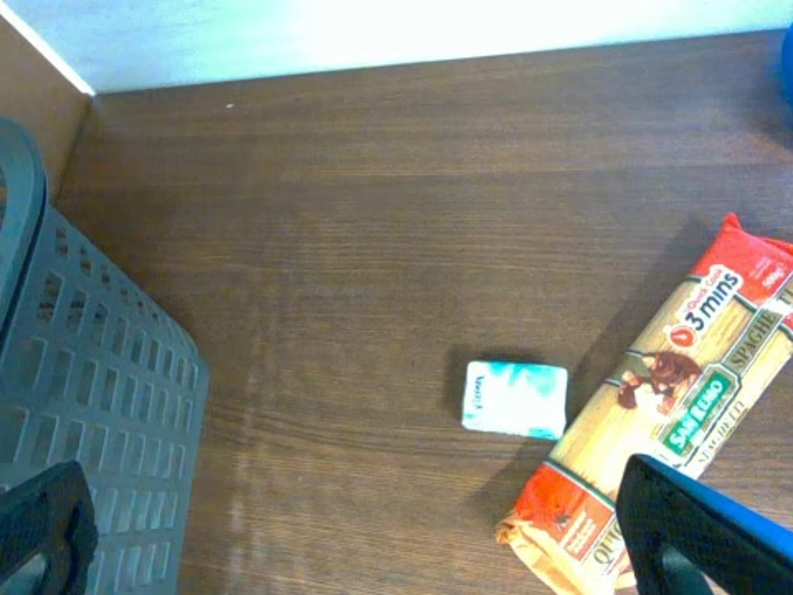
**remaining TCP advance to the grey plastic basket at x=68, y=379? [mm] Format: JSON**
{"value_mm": 175}

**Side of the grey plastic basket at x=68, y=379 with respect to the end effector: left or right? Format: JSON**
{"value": "left"}

